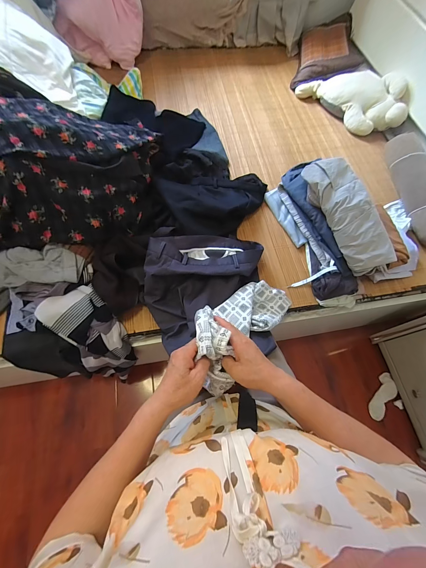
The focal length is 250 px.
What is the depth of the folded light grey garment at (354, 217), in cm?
75.6
